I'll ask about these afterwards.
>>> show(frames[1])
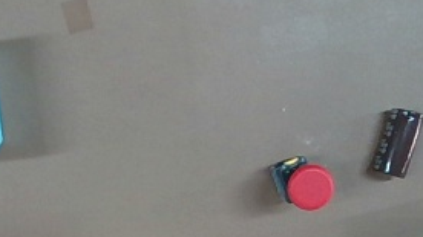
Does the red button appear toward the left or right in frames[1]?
right
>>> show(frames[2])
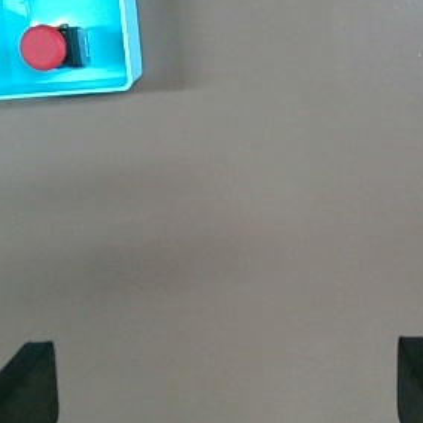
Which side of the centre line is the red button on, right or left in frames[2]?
left
